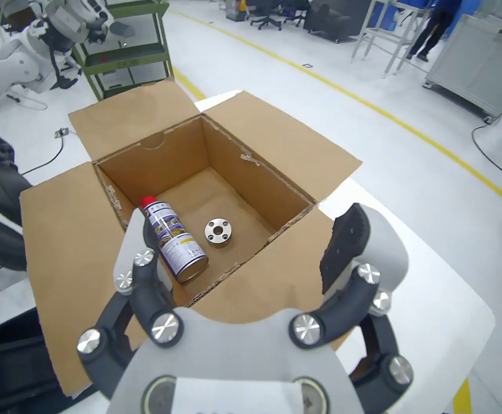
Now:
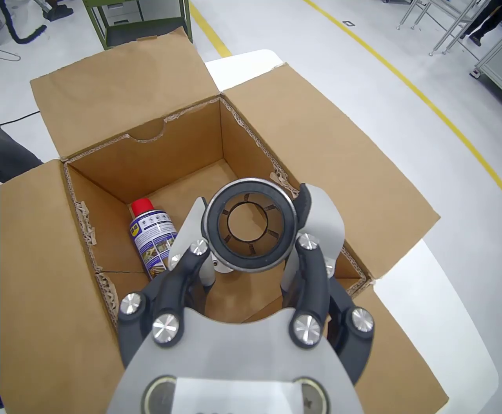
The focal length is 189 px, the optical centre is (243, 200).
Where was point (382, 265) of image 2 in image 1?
[323, 193]
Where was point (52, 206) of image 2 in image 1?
[89, 187]
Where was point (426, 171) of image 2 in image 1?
[399, 171]
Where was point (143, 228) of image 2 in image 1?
[152, 212]
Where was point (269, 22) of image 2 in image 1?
[241, 73]
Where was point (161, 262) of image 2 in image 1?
[168, 234]
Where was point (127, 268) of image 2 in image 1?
hidden
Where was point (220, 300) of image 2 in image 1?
[218, 268]
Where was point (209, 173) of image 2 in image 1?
[200, 177]
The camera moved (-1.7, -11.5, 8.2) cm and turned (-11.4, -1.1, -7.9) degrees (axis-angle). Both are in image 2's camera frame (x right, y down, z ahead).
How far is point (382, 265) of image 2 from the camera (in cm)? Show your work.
Match in image 1: (323, 193)
Lens distortion: too large to triangulate
Estimated depth: about 18.6 cm
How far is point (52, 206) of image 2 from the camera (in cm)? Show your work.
Match in image 1: (89, 187)
Lens distortion: too large to triangulate
Estimated depth: about 19.8 cm
